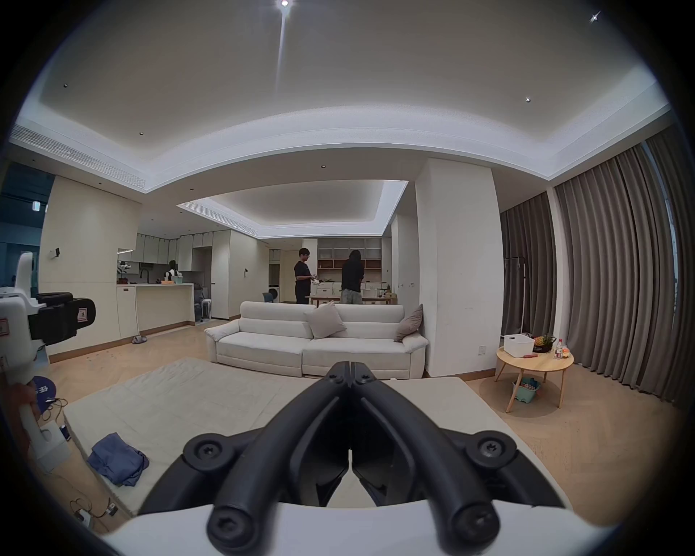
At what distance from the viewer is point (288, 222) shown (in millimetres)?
5475

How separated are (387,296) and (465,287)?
2408 millimetres

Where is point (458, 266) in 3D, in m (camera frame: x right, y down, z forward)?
(1.090, -0.115, 1.823)

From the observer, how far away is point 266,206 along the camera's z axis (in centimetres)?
417.2

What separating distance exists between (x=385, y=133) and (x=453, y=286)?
1689 millimetres

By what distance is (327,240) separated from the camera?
18.782 feet

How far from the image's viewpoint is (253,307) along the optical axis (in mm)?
2800

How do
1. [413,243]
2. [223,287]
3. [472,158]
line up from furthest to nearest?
1. [223,287]
2. [413,243]
3. [472,158]

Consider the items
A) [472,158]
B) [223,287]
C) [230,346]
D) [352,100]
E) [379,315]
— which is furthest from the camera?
[223,287]

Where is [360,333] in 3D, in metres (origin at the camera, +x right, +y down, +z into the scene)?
(0.167, 0.690, 2.532)

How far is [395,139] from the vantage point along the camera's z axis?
1.747m

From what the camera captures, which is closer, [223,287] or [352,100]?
[352,100]

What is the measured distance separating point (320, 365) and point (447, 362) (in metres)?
1.332

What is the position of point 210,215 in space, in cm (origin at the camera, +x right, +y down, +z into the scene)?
(-298.1, -137.5, 374.6)

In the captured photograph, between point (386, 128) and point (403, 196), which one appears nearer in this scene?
point (386, 128)

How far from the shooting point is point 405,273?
3888 millimetres

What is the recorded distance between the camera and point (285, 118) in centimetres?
162.7

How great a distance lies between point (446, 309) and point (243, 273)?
547.0cm

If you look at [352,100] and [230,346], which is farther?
[230,346]

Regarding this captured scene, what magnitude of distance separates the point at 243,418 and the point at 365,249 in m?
5.242

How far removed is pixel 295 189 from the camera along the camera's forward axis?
335.5cm

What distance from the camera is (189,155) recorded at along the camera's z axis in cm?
182.7

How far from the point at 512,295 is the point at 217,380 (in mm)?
4248
